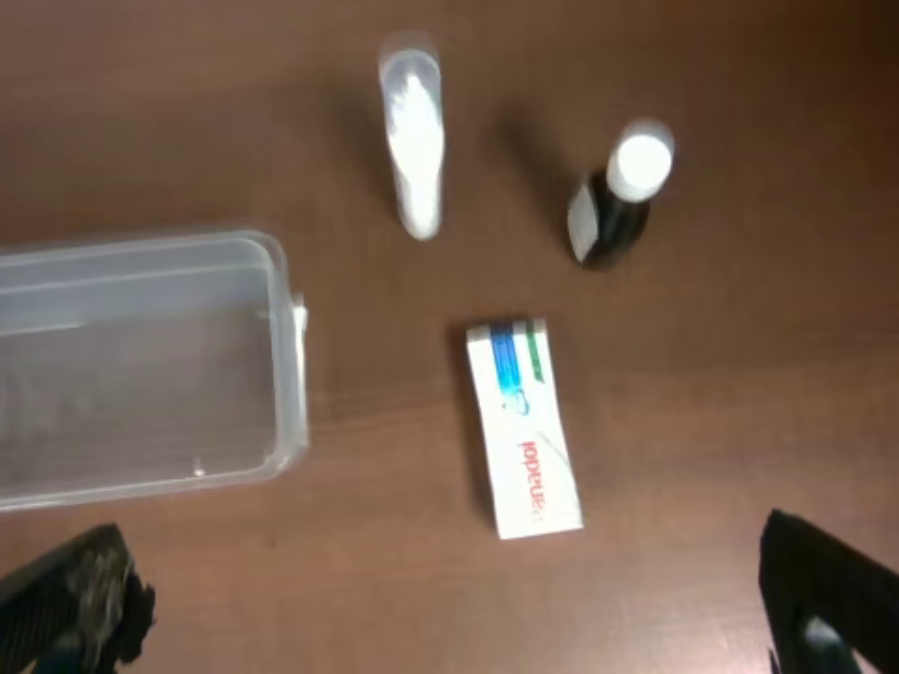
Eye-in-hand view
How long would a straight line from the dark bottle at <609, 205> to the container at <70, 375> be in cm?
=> Somewhere around 36.6 centimetres.
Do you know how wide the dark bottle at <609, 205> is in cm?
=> Something like 3.9 centimetres.
